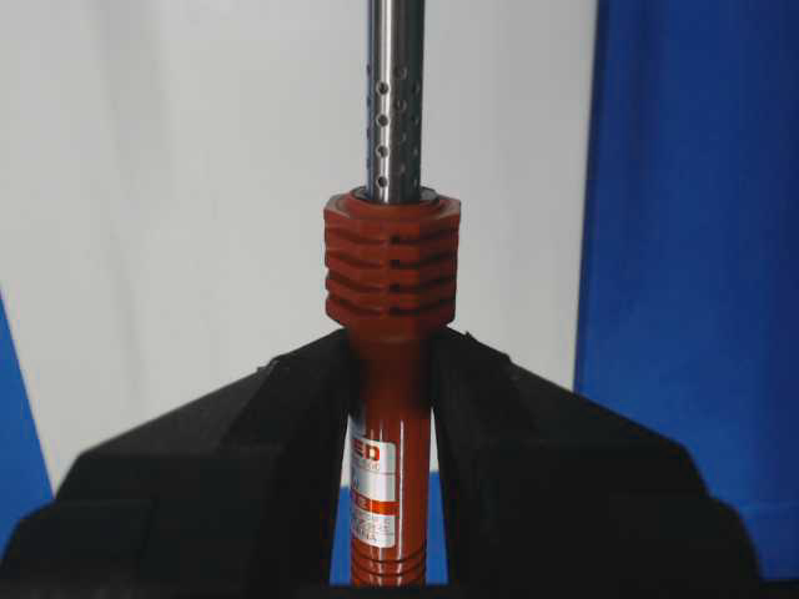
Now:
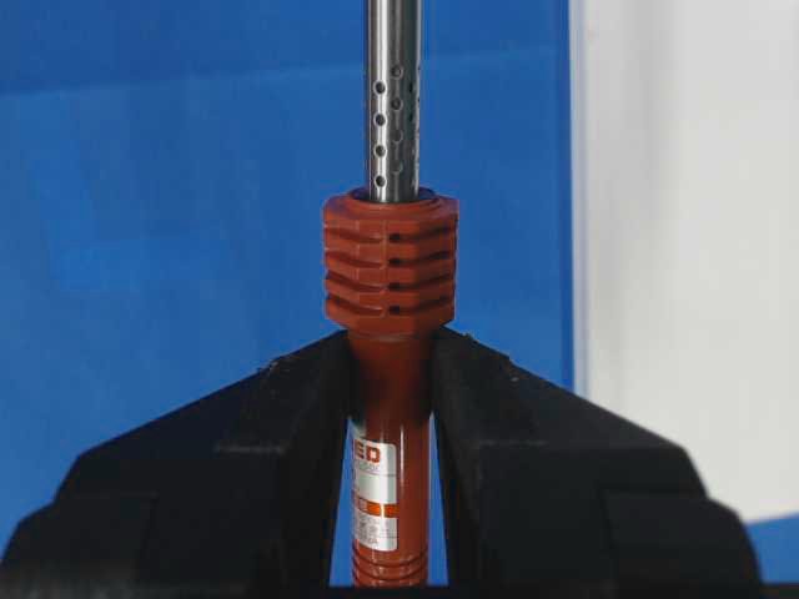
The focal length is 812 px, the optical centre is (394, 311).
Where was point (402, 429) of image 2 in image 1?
moved
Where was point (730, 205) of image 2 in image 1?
[182, 231]
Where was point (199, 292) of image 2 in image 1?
out of view
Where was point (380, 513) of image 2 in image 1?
moved
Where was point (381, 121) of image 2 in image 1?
moved
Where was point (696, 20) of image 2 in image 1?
[105, 41]
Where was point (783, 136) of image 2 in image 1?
[227, 163]
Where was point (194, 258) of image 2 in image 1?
out of view
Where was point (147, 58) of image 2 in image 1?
out of view
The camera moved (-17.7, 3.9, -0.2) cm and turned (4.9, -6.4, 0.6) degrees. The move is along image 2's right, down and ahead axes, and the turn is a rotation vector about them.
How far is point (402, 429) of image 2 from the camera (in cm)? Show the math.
In image 1: it moved, so can't triangulate
Depth by eye ≈ 15.5 cm
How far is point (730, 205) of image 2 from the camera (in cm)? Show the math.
In image 1: (182, 231)
Lens distortion: small
With the camera's turn undone = (182, 231) rotated by (-4.9, 6.4, -0.6) degrees = (277, 303)
Shift in x = 277 - 730 = -453 px
Pixels from centre = 277 - 394 = -117 px
Depth = (focal length * move right - pixels from centre * move ahead) / shift = (812 * (-17.7) - (-117) * (-0.2)) / (-453) = (-14372.4 - 23.4) / (-453) = -14395.8 / (-453) = 31.8 cm
